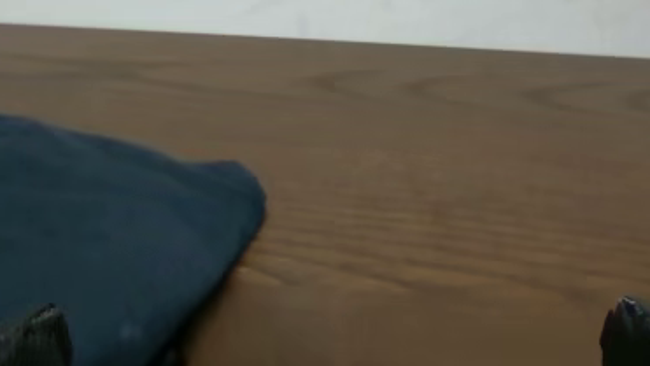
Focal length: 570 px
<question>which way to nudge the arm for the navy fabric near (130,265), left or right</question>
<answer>left</answer>
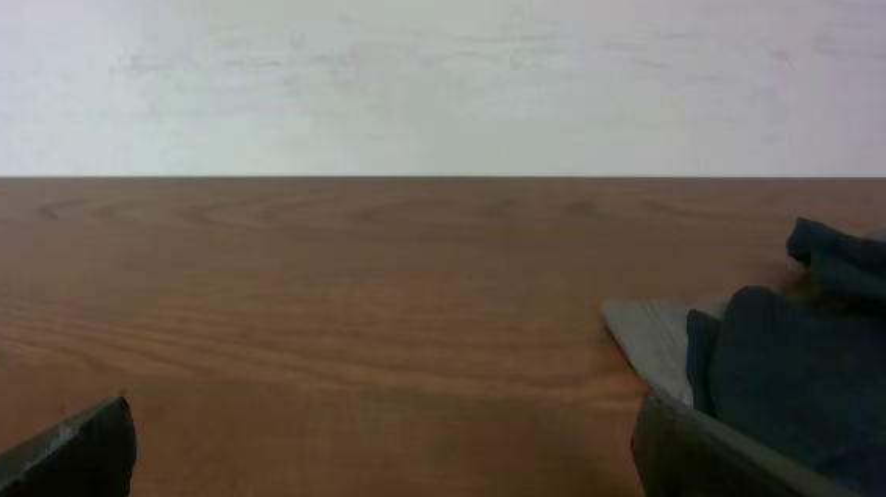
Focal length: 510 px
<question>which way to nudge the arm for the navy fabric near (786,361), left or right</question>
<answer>right</answer>
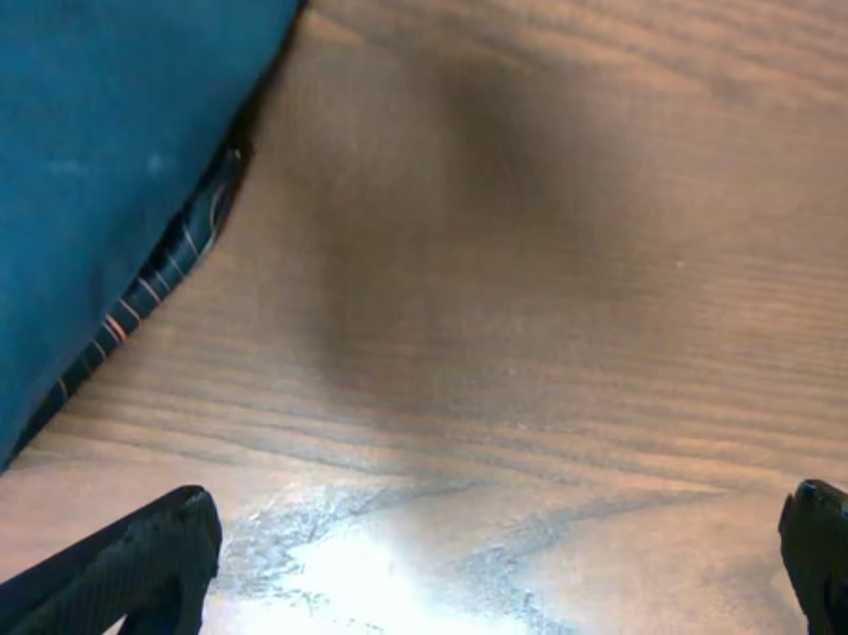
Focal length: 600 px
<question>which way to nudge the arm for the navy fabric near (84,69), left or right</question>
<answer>left</answer>
